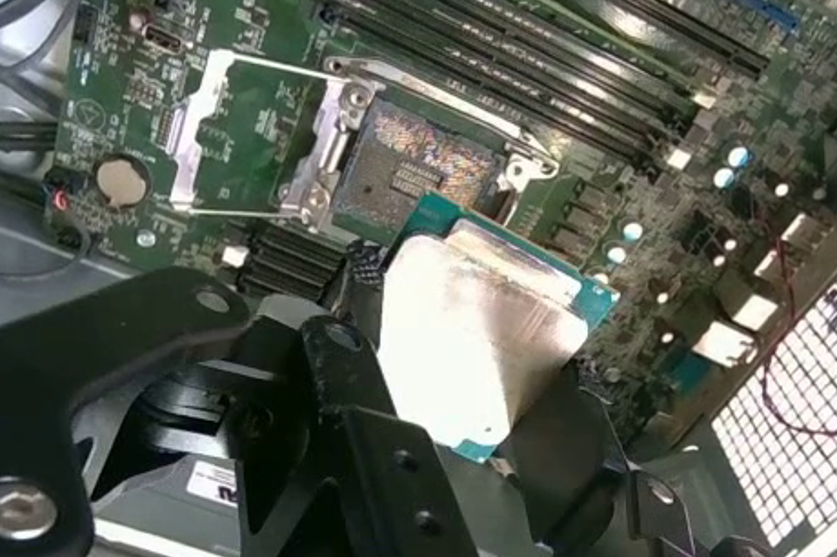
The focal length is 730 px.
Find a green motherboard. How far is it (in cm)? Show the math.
Location: (626, 104)
Edge pixels: (68, 191), (826, 191)
Apparent size = 826 − 68 = 758 px
Physical size ≈ 31.5 cm
Depth = focal length × physical size ÷ apparent size = 730 × 31.5 ÷ 758 = 30.3 cm
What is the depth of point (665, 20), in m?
0.26
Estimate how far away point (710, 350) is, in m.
0.31
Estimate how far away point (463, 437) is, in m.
0.15
